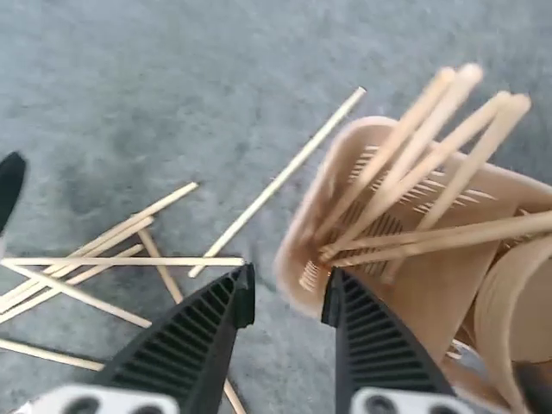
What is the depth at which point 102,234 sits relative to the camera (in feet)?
1.113

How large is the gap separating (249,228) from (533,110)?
25.5cm

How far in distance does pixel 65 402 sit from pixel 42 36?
0.406m

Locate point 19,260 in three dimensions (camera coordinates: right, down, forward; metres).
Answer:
(-0.211, 0.048, 0.328)

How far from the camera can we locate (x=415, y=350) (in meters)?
0.092

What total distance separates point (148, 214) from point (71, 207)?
0.083m

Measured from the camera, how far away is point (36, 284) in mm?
326

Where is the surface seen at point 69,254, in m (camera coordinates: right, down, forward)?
(-0.176, 0.044, 0.342)

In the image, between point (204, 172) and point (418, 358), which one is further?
point (204, 172)

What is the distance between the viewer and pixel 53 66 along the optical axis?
14.56 inches

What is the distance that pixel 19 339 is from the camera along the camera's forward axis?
0.329m

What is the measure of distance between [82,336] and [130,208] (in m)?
0.111

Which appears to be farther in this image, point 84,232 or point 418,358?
point 84,232

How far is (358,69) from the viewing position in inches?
13.25

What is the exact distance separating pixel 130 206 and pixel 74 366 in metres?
0.138

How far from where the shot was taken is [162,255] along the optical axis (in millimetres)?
321

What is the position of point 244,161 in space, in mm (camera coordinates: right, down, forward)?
(-23, -34, 318)

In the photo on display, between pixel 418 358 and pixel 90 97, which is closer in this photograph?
pixel 418 358

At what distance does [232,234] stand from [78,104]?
19.3 centimetres

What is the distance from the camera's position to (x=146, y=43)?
351mm

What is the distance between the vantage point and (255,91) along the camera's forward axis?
1.084 feet
